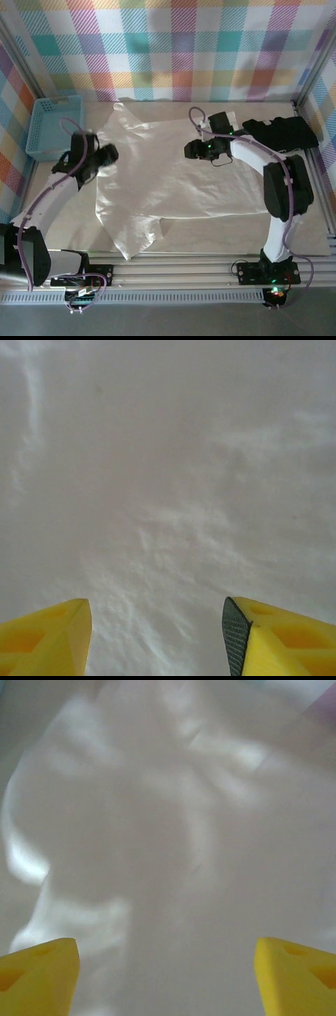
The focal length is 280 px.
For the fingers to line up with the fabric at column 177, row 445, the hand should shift 1.4 centimeters to the right.
